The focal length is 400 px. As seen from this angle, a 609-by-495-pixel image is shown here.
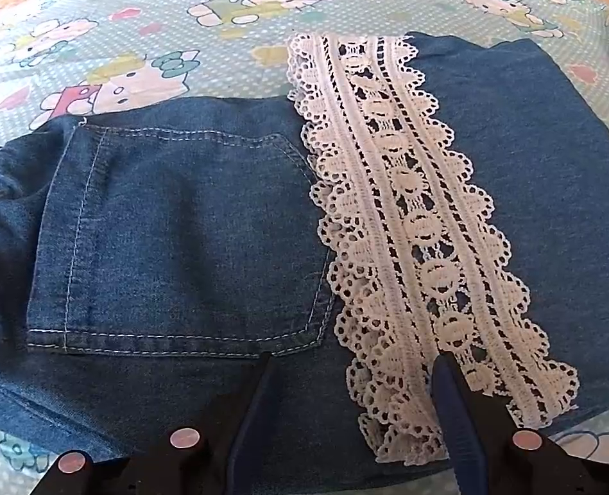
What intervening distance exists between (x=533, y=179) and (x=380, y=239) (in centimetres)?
8.0

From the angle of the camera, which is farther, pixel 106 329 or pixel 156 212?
pixel 156 212

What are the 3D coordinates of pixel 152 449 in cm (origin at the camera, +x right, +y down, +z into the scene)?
(-3.3, 4.2, 7.1)

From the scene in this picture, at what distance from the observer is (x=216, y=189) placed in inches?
6.06

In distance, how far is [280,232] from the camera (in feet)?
0.487

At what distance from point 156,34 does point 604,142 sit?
323 millimetres

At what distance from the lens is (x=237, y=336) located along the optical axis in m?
0.124

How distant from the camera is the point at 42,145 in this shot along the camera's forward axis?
0.132 m

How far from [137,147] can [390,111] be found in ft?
0.359

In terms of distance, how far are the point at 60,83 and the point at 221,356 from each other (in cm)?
26.1

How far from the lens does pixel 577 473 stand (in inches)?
2.12

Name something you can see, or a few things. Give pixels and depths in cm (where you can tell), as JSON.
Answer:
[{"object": "white lace band", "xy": [406, 232]}, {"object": "cartoon-cat bedsheet", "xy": [225, 8], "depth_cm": 29.1}]

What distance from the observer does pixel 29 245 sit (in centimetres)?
10.8

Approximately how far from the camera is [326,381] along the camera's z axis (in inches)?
4.72

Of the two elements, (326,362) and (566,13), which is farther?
(566,13)

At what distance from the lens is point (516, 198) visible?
147 mm

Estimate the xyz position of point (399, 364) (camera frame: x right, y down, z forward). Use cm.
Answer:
(3.0, 3.7, 11.8)

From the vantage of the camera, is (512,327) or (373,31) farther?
(373,31)
